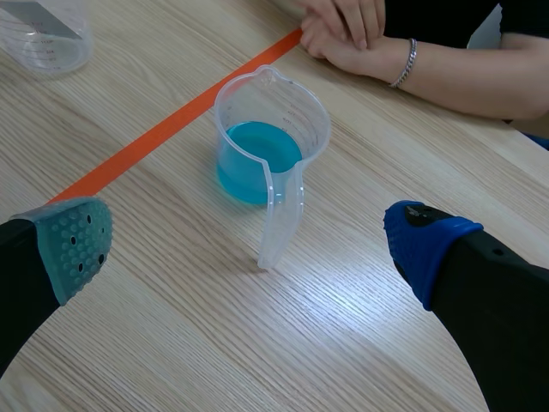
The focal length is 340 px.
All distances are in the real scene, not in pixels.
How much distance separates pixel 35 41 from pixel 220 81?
17.4 centimetres

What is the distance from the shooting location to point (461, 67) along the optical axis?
0.434 metres

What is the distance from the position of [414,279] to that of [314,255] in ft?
0.705

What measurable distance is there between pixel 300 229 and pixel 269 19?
0.317 m

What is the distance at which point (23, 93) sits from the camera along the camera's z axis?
1.037 ft

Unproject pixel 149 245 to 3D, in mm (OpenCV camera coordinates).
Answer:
(-108, 34, 279)

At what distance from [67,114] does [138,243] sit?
0.496 feet

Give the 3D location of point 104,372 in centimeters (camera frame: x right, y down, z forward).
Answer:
(-12.2, 11.7, 23.0)

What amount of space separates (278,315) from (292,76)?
28.9 centimetres

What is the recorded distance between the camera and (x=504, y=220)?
0.393 m

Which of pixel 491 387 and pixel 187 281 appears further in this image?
pixel 187 281

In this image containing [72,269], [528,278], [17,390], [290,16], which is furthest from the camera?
[290,16]

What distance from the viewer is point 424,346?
297 mm

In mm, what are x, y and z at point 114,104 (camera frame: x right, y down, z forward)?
(-166, -101, 336)

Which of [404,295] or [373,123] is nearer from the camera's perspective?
[404,295]

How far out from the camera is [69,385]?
222mm

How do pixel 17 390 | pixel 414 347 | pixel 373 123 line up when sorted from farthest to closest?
pixel 373 123, pixel 414 347, pixel 17 390

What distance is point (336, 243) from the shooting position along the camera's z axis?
1.061 feet

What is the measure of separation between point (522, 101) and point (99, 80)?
1.802ft

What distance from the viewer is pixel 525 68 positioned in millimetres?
449

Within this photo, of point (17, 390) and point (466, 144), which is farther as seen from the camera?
point (466, 144)

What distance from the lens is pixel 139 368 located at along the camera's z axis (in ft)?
0.776

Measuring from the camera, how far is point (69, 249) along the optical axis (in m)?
0.089
